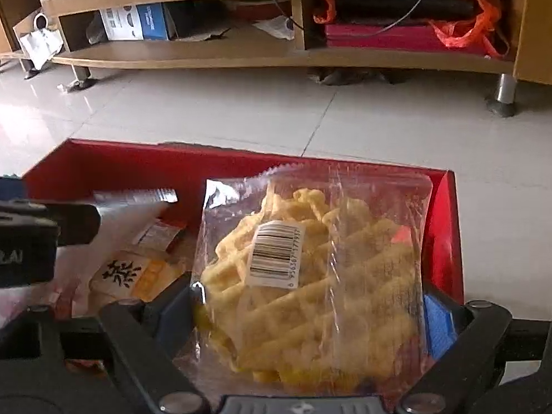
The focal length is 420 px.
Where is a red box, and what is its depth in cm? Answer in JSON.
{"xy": [80, 168], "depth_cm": 29.3}
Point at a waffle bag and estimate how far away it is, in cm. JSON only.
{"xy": [308, 265], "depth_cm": 12.2}
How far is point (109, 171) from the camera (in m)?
0.289
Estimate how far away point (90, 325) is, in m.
0.080
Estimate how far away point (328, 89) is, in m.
0.890
